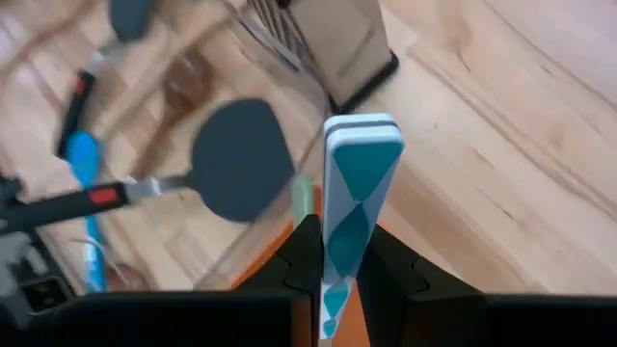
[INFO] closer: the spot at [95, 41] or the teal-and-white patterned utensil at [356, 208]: the teal-and-white patterned utensil at [356, 208]
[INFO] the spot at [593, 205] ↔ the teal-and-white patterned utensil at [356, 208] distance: 280 millimeters
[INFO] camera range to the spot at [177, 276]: 353 millimeters
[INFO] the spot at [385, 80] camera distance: 301 millimeters
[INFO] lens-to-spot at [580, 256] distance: 248 millimeters
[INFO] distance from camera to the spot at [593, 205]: 249 millimeters
